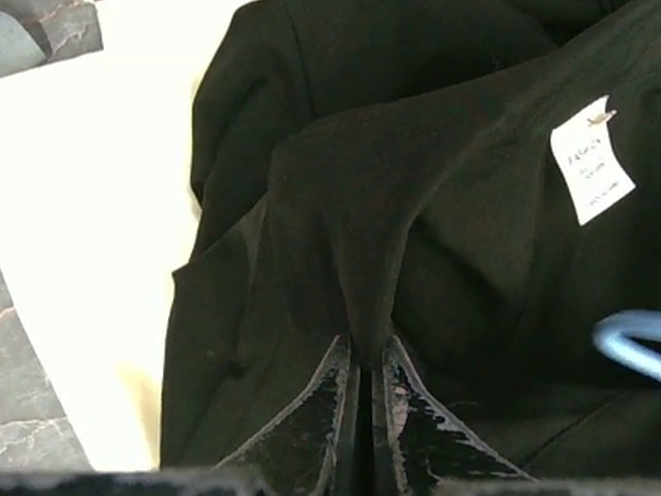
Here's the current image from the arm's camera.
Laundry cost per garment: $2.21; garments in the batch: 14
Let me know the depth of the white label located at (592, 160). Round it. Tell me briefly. 23 centimeters.
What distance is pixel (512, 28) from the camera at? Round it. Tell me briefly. Roughly 25 centimeters from the viewpoint.
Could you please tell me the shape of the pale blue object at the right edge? Curved, like a hook
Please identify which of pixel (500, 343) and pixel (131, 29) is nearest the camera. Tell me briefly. Pretty sure it's pixel (500, 343).
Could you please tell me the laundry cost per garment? $2.21
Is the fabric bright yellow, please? No, it's very dark.
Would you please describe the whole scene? A piece of dark fabric, probably a garment, lies crumpled over a bright, pale surface, with grey veined flooring or tiling showing at the left. The gripper's jaws reach in from the bottom and appear to be pinching a fold of the cloth. A small printed tag is attached to the fabric at the upper right, and part of a blurry, pale blue object is visible below it.
